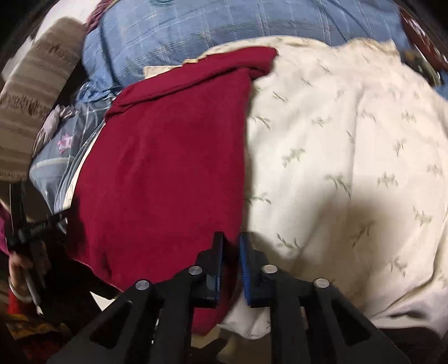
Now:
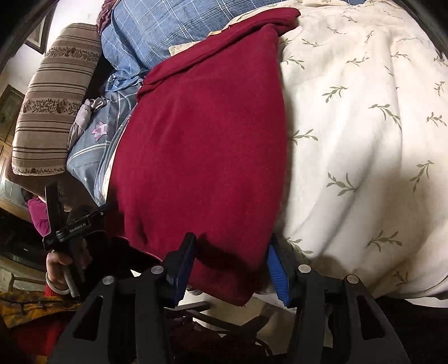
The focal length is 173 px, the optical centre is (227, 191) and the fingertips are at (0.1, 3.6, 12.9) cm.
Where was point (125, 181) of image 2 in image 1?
[87, 208]
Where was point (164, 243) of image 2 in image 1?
[127, 278]
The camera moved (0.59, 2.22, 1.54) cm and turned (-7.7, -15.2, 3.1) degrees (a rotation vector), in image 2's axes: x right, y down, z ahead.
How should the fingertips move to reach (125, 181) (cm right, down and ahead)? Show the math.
In image 1: (87, 208)
Lens distortion: too large to triangulate
Depth: about 24.0 cm
Right of the camera: about -16.2 cm
Down from the camera: about -1.5 cm
Offset = (right, down, depth) - fingertips = (-16.2, -1.5, 24.0) - (0.1, 3.6, 12.9) = (-16.3, -5.1, 11.1) cm
Between the fingers? no
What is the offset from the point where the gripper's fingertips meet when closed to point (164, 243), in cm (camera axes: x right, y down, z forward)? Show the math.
In image 1: (127, 278)
Lens distortion: too large to triangulate
Depth: about 16.0 cm
Right of the camera: about -6.3 cm
Down from the camera: about 5.2 cm
Offset = (right, down, depth) - fingertips = (-6.3, 5.2, 16.0) - (0.1, 3.6, 12.9) = (-6.4, 1.6, 3.1) cm
Between the fingers? no
